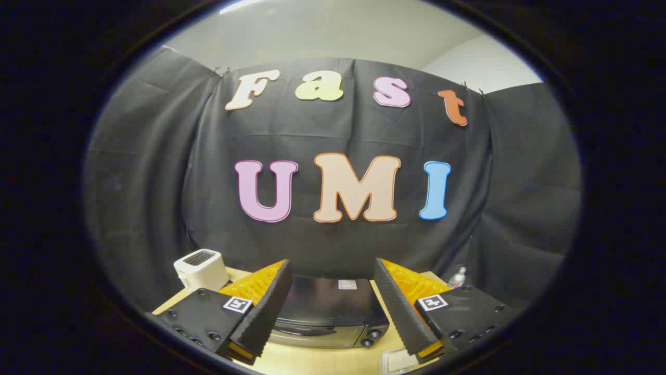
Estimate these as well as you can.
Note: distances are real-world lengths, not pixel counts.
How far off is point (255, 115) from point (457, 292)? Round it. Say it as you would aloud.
Ninety-one centimetres
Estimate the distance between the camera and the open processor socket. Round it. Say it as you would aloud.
No open processor socket in view
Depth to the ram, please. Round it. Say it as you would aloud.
Ram not found
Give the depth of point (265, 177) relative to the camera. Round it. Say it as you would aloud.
Sixty-nine centimetres
